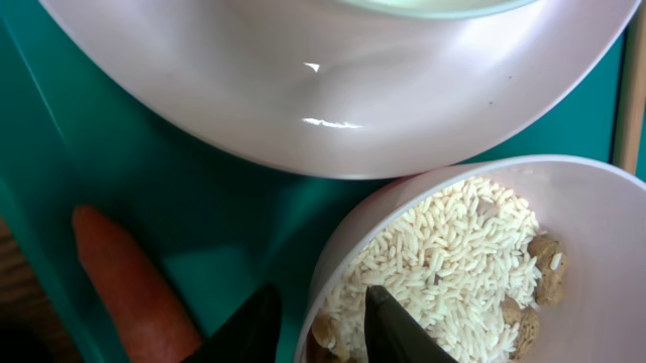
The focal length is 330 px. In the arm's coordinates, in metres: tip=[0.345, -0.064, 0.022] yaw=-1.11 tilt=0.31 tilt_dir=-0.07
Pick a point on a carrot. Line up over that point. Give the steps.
Carrot: at (159, 338)
Where the gripper would land: (309, 259)
Gap right in the picture: about -0.049 m
Gap up in the picture: about -0.015 m
Picture right, in the arm's axes = (cos(yaw), sin(yaw)) = (cos(-1.11), sin(-1.11)) = (0.445, -0.896)
Picture up, in the arm's axes = (-sin(yaw), cos(yaw)) = (0.896, 0.445)
Move = gap right * picture right + gap up * picture up = -0.049 * (0.445, -0.896) + (-0.015) * (0.896, 0.445) = (-0.035, 0.037) m
New position = tip + move = (0.345, -0.064) + (-0.035, 0.037) = (0.310, -0.027) m
Distance to move = sqrt((-0.035)^2 + 0.037^2) = 0.051 m
Lined up already (within 0.02 m)? 0.051 >= 0.02, so no
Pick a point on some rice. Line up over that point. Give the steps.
Rice: at (449, 260)
Where the gripper would land: (309, 259)
Gap right in the picture: about 0.044 m
Gap up in the picture: about 0.006 m
Picture right, in the arm's axes = (cos(yaw), sin(yaw)) = (cos(-1.11), sin(-1.11)) = (0.445, -0.896)
Picture up, in the arm's axes = (-sin(yaw), cos(yaw)) = (0.896, 0.445)
Move = gap right * picture right + gap up * picture up = 0.044 * (0.445, -0.896) + 0.006 * (0.896, 0.445) = (0.025, -0.037) m
New position = tip + move = (0.345, -0.064) + (0.025, -0.037) = (0.370, -0.101) m
Distance to move = sqrt(0.025^2 + (-0.037)^2) = 0.045 m
Lined up already (within 0.02 m)? 0.045 >= 0.02, so no
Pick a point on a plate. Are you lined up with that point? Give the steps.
Plate: at (337, 91)
Where the gripper would land: (309, 259)
Gap right in the picture: about 0.009 m
Gap up in the picture: about 0.060 m
Picture right, in the arm's axes = (cos(yaw), sin(yaw)) = (cos(-1.11), sin(-1.11)) = (0.445, -0.896)
Picture up, in the arm's axes = (-sin(yaw), cos(yaw)) = (0.896, 0.445)
Move = gap right * picture right + gap up * picture up = 0.009 * (0.445, -0.896) + 0.060 * (0.896, 0.445) = (0.058, 0.019) m
New position = tip + move = (0.345, -0.064) + (0.058, 0.019) = (0.403, -0.045) m
Distance to move = sqrt(0.058^2 + 0.019^2) = 0.061 m
Lined up (within 0.02 m)? 0.061 >= 0.02, so no
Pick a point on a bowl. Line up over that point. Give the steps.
Bowl: at (586, 197)
Where the gripper would land: (309, 259)
Gap right in the picture: about 0.084 m
Gap up in the picture: about 0.028 m
Picture right, in the arm's axes = (cos(yaw), sin(yaw)) = (cos(-1.11), sin(-1.11)) = (0.445, -0.896)
Picture up, in the arm's axes = (-sin(yaw), cos(yaw)) = (0.896, 0.445)
Move = gap right * picture right + gap up * picture up = 0.084 * (0.445, -0.896) + 0.028 * (0.896, 0.445) = (0.062, -0.063) m
New position = tip + move = (0.345, -0.064) + (0.062, -0.063) = (0.407, -0.127) m
Distance to move = sqrt(0.062^2 + (-0.063)^2) = 0.088 m
Lined up already (within 0.02 m)? 0.088 >= 0.02, so no
